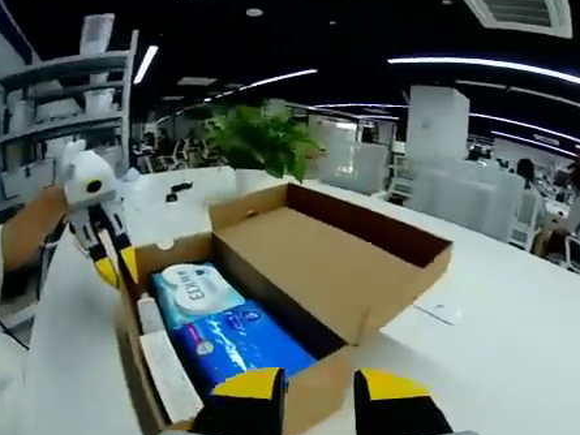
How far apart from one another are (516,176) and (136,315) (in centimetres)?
116.8

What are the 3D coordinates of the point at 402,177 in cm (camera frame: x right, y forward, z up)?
(140.8, 326.0, 53.0)

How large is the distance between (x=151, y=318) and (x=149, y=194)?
0.973 metres

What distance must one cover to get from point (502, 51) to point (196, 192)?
4.007 meters

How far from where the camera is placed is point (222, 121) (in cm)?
81.2

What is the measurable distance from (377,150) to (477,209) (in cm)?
113.0

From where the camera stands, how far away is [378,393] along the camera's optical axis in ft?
0.250

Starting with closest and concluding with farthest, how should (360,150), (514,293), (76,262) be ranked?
(514,293), (76,262), (360,150)

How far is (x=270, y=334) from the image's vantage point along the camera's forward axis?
0.807ft

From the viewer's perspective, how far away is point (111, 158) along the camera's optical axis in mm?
2165

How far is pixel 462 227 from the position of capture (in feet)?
2.801

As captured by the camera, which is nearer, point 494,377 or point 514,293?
point 494,377

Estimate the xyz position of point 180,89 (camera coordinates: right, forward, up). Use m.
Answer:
(-2.237, 4.846, 2.653)

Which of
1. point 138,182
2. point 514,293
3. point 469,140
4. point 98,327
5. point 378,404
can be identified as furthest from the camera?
point 469,140

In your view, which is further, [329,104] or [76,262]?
[329,104]

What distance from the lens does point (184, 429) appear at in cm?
11.2

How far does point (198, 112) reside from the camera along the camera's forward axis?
5.073 metres

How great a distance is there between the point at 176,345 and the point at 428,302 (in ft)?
1.259

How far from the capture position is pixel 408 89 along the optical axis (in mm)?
4844

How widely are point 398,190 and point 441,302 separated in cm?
303.3

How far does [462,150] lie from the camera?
15.355 feet

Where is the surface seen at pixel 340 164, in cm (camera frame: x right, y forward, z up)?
(37.9, 202.7, 40.3)

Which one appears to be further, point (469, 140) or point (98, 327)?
point (469, 140)
